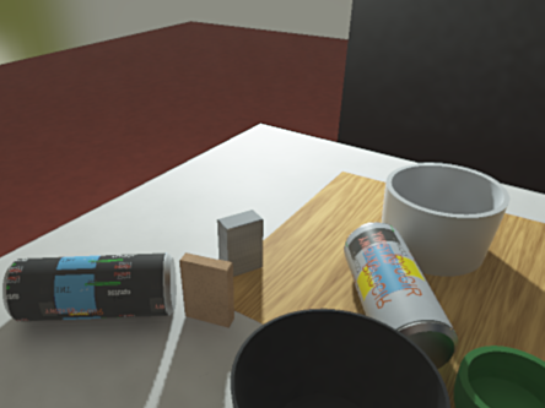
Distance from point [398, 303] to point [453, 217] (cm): 11.3
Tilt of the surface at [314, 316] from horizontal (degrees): 83
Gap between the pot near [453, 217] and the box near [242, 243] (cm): 12.2
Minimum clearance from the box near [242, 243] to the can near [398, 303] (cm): 7.5
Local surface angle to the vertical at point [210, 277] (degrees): 0
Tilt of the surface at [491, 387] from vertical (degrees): 90
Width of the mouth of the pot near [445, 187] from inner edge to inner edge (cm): 9.9
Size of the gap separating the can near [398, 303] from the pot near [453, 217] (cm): 0.6
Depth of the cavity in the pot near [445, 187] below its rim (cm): 6.4
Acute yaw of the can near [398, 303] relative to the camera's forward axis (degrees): 6
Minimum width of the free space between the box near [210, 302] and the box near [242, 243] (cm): 4.8
